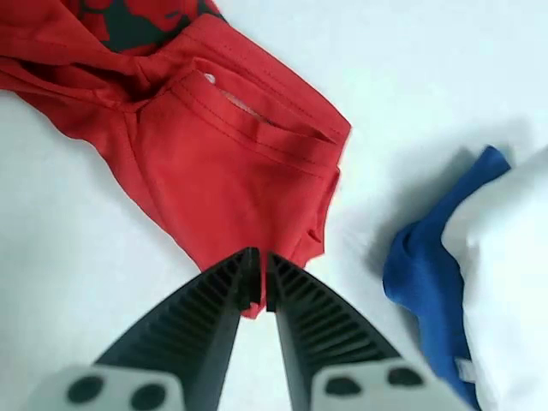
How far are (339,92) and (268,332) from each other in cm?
15.6

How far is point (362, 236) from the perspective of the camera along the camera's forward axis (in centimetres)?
25.1

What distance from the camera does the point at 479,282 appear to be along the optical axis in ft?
0.656

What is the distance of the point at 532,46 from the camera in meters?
0.278

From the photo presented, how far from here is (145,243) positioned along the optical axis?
0.720 feet

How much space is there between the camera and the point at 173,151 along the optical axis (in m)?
0.204

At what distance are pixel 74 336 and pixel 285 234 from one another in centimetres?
12.8

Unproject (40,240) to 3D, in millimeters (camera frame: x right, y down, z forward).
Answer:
(-129, 18, 207)

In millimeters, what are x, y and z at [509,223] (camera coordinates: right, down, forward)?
(120, 10, 205)

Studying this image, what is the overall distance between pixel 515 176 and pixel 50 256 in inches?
10.43

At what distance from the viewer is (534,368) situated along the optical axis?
0.716 feet

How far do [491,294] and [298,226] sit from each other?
0.106 meters

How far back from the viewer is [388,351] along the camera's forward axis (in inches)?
3.34

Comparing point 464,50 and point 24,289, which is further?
point 464,50

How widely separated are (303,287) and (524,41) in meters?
0.274

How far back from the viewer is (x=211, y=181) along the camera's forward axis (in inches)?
8.43

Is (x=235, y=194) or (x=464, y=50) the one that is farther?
(x=464, y=50)

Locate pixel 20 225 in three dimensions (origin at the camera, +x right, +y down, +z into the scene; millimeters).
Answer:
(-138, 10, 205)

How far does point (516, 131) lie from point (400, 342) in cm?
17.1

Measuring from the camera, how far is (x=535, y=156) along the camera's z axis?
0.798 ft

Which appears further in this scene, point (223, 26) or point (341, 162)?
point (341, 162)
